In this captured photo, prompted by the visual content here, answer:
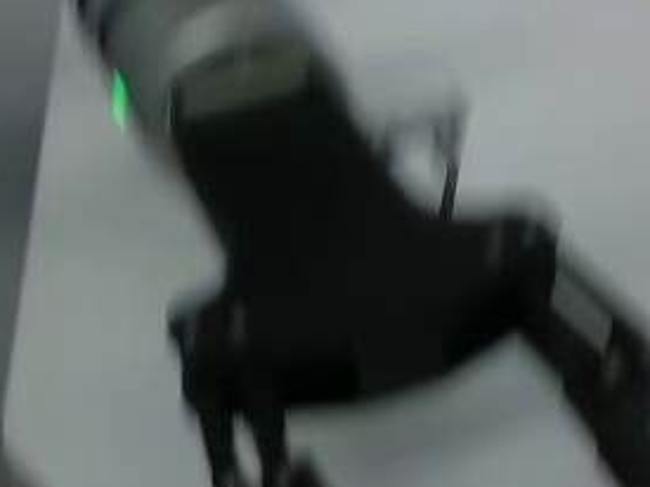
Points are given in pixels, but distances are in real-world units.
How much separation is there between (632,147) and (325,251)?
0.247 m

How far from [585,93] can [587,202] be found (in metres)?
0.073

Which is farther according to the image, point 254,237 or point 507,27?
point 507,27

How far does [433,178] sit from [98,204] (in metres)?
0.143

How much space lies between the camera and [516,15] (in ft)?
2.055

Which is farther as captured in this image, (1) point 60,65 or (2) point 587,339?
(1) point 60,65

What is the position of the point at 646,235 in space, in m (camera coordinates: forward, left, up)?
(0.483, -0.108, 0.003)

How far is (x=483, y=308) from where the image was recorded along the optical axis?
0.991ft

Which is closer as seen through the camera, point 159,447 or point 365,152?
point 365,152

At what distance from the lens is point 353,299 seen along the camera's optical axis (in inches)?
11.72

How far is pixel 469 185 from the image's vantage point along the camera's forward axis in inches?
20.90

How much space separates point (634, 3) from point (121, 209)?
23.1cm

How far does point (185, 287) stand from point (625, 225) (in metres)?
0.158

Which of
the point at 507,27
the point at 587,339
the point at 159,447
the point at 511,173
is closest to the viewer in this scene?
the point at 587,339

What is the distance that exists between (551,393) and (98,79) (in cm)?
31.7

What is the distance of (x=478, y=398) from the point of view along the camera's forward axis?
43.8cm

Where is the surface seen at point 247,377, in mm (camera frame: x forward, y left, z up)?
(292, 16, -27)

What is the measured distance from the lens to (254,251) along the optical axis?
310mm

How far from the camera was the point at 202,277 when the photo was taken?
1.713ft

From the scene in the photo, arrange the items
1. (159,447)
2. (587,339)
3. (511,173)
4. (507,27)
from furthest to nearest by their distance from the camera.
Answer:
(507,27) → (511,173) → (159,447) → (587,339)

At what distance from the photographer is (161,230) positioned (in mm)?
556

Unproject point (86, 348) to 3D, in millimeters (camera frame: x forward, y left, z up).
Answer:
(506, 85, -37)

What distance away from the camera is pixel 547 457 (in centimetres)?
41.1
